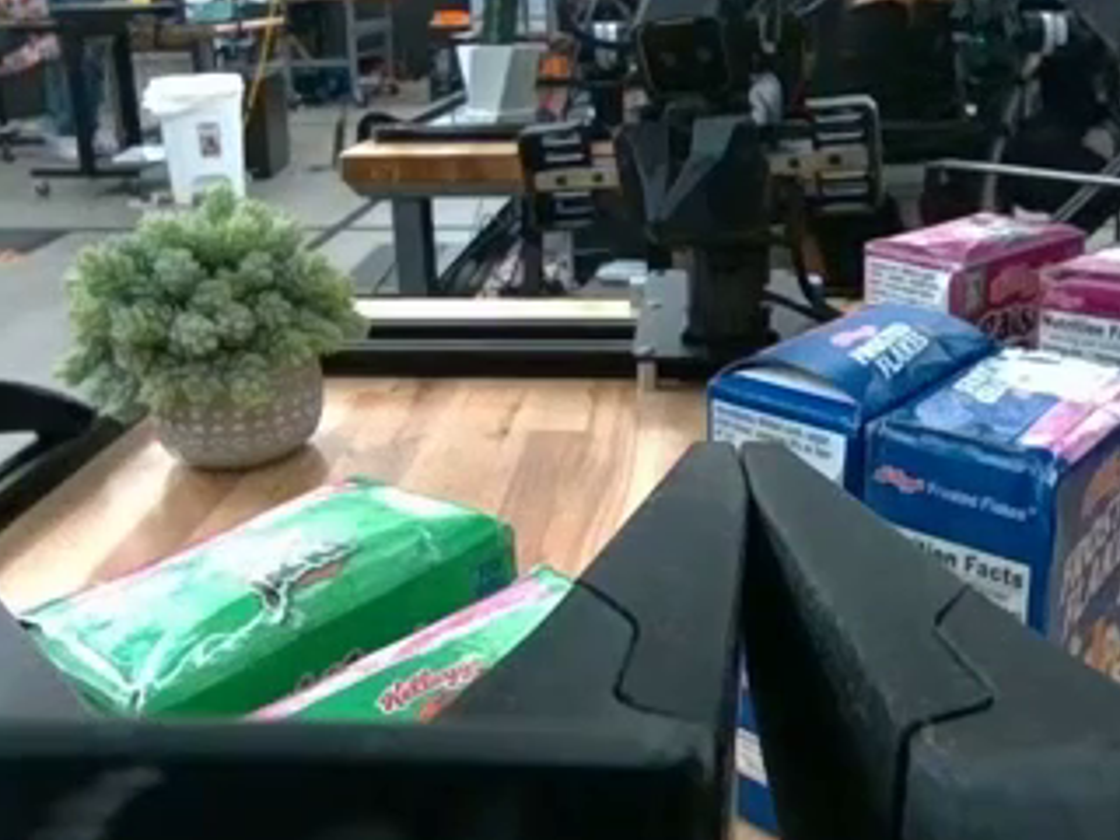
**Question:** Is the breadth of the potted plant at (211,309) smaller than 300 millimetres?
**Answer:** yes

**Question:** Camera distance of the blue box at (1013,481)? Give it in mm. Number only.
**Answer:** 225

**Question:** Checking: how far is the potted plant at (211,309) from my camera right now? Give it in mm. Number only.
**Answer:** 575

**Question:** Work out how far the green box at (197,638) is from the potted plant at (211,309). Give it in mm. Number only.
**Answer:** 441

